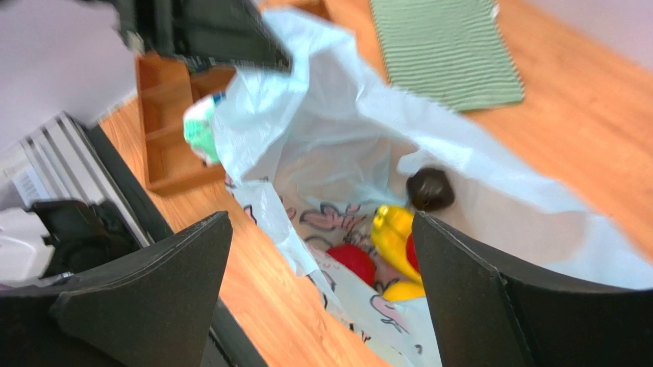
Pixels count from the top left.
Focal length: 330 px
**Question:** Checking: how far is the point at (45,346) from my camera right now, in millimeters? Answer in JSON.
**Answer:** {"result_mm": 56}

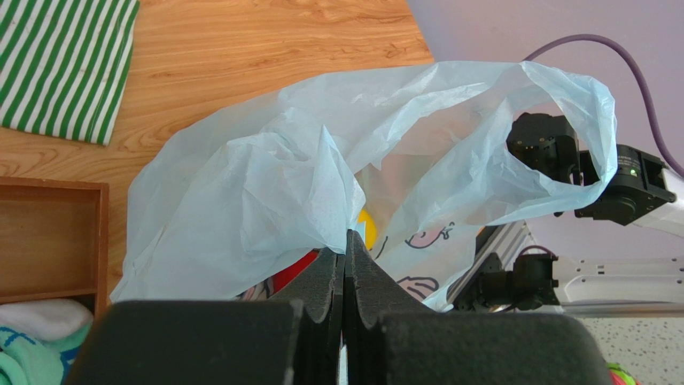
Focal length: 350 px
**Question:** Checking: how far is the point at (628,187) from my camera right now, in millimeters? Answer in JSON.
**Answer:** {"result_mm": 365}

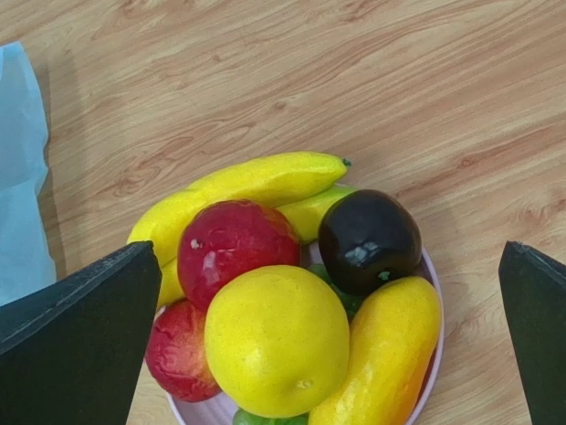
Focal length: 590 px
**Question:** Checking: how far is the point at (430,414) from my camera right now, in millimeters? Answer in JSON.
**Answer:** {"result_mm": 374}

